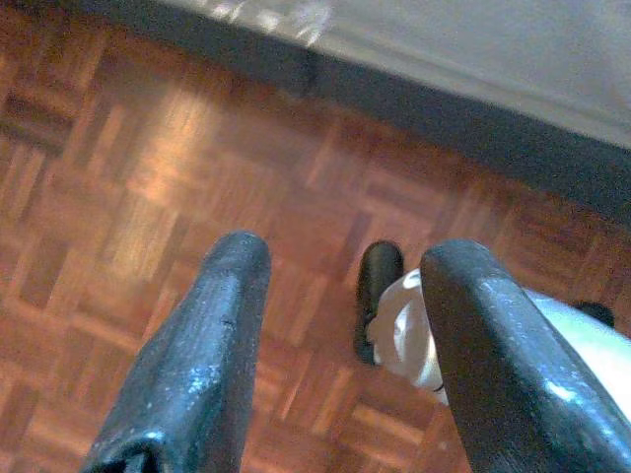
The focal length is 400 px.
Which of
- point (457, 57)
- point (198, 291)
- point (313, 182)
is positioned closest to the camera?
point (198, 291)

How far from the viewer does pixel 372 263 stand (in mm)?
664

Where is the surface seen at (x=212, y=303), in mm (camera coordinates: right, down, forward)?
(-18, 11, 67)

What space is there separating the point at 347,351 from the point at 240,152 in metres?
0.404

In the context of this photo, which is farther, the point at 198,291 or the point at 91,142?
the point at 91,142

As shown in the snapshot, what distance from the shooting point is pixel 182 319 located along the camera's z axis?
6.4cm

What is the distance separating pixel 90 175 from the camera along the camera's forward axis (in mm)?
712

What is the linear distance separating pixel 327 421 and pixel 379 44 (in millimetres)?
611

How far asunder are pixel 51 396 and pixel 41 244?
28.1 centimetres

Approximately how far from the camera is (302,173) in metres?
0.700

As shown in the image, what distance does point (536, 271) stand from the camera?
26.94 inches

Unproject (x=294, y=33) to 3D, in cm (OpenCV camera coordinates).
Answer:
(-2.6, -22.5, 43.3)

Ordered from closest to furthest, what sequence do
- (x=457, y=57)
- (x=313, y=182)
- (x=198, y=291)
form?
1. (x=198, y=291)
2. (x=457, y=57)
3. (x=313, y=182)

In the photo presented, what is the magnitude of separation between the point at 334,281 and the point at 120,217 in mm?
404

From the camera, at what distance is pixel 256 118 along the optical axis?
70.0 cm

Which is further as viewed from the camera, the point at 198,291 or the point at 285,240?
the point at 285,240

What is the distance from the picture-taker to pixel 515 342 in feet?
0.204

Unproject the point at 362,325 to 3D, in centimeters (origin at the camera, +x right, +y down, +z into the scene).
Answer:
(7.3, 14.8, 64.7)

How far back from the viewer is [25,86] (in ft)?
2.356

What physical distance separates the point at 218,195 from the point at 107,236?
0.217 m

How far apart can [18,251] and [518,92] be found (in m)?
0.839

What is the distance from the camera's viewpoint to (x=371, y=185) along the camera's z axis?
0.695 meters
